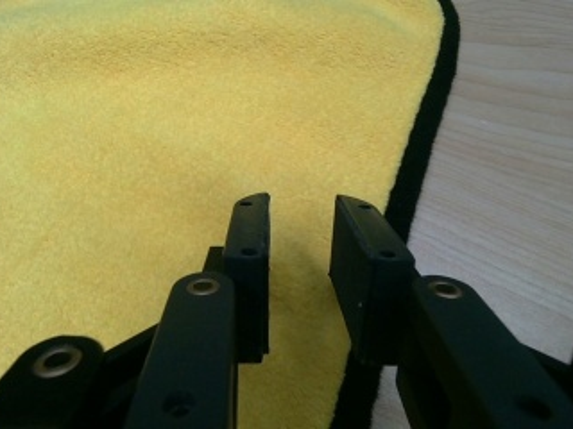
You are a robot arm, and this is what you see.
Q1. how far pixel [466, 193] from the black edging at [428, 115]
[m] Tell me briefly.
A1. The real-world distance between pixel [466, 193] and the black edging at [428, 115] is approximately 0.036 m.

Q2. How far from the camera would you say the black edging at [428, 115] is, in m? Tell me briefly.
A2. Along the camera's viewing axis, the black edging at [428, 115] is 0.153 m out.

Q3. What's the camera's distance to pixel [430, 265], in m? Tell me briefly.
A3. Seen from the camera, pixel [430, 265] lies at a depth of 0.122 m.

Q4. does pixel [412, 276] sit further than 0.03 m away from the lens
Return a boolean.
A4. true

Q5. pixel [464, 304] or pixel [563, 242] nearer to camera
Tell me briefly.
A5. Measured from the camera, the closer of pixel [464, 304] and pixel [563, 242] is pixel [464, 304].

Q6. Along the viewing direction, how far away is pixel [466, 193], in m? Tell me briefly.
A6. The camera sees pixel [466, 193] at a depth of 0.135 m.

